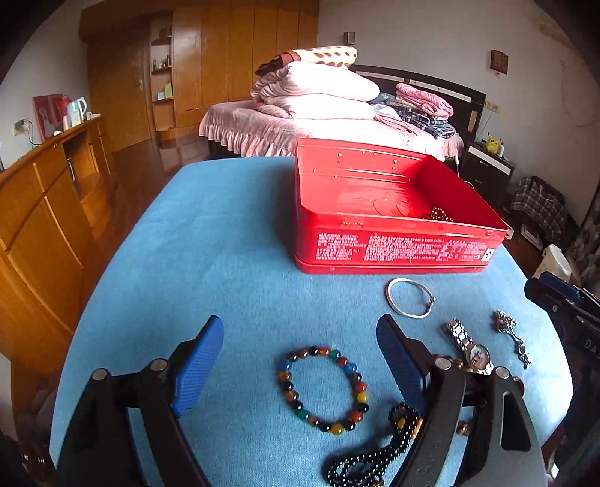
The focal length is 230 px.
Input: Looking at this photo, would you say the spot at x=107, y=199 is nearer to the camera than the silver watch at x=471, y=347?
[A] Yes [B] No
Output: B
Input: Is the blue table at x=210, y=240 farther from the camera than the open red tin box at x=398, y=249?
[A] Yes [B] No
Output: A
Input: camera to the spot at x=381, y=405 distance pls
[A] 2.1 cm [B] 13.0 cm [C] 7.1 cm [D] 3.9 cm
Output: B
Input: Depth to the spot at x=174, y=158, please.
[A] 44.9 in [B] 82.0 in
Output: B
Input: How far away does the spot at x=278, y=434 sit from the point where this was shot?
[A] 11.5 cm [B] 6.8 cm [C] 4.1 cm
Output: A
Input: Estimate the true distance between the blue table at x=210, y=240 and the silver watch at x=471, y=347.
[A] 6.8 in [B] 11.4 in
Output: B
